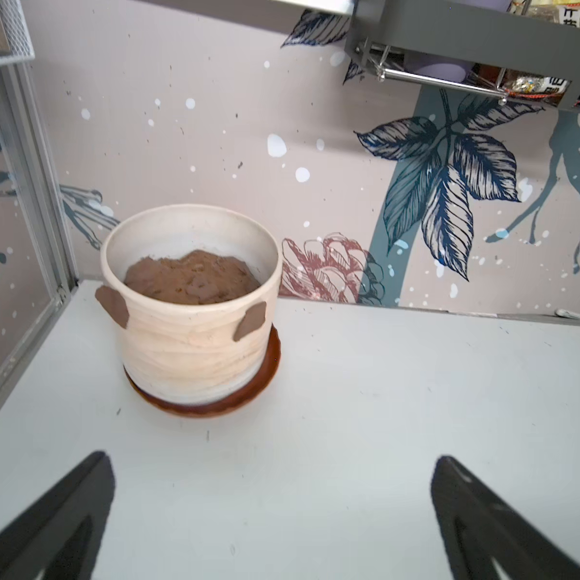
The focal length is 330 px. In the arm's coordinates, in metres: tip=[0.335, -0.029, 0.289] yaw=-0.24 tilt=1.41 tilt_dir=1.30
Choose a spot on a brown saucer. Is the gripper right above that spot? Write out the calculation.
Brown saucer: pixel (247, 393)
Where the gripper would land: below the picture
Gap right in the picture ≈ 0.003 m
Gap up in the picture ≈ 0.218 m
Picture right, in the arm's axes = (cos(yaw), sin(yaw)) = (cos(-0.24), sin(-0.24)) = (0.971, -0.238)
Picture up, in the arm's axes = (-sin(yaw), cos(yaw)) = (0.238, 0.971)
Move = gap right × picture right + gap up × picture up = 0.003 × (0.971, -0.238) + 0.218 × (0.238, 0.971) = (0.055, 0.211) m
Goal = tip + move = (0.335, -0.029) + (0.055, 0.211) = (0.390, 0.182) m
Distance to move = √(0.055² + 0.211²) = 0.218 m
Lined up (within 0.02 m)? 0.218 ≥ 0.02, so no
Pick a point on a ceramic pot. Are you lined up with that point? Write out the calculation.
Ceramic pot: pixel (192, 351)
Where the gripper would land: below the picture
Gap right in the picture ≈ -0.059 m
Gap up in the picture ≈ 0.179 m
Picture right, in the arm's axes = (cos(yaw), sin(yaw)) = (cos(-0.24), sin(-0.24)) = (0.971, -0.238)
Picture up, in the arm's axes = (-sin(yaw), cos(yaw)) = (0.238, 0.971)
Move = gap right × picture right + gap up × picture up = -0.059 × (0.971, -0.238) + 0.179 × (0.238, 0.971) = (-0.015, 0.188) m
Goal = tip + move = (0.335, -0.029) + (-0.015, 0.188) = (0.320, 0.159) m
Distance to move = √((-0.015)² + 0.188²) = 0.189 m
Lined up (within 0.02 m)? 0.189 ≥ 0.02, so no
